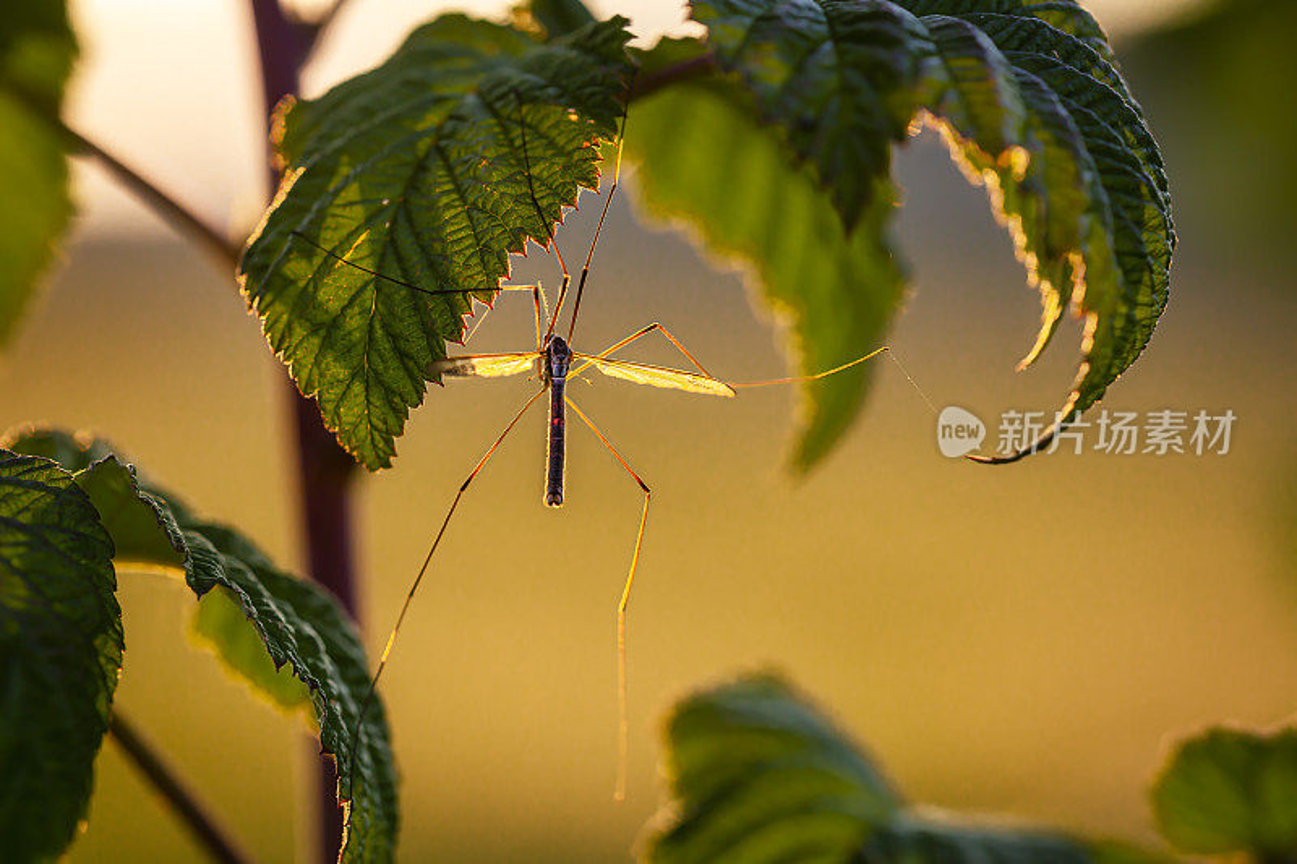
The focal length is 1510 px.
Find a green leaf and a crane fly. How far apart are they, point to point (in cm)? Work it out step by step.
Green leaf: pixel (422, 206), depth ≈ 14.5 cm
Crane fly: pixel (555, 383), depth ≈ 20.8 cm
Difference across the image ≈ 1.7 cm
Depth difference = 20.8 - 14.5 = 6.3 cm
Total distance = √(difference across the image² + depth difference²) = √(1.7² + 6.3²) = 6.5 cm
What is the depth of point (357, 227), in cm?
14.5
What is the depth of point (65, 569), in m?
0.133
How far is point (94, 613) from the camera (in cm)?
13.2
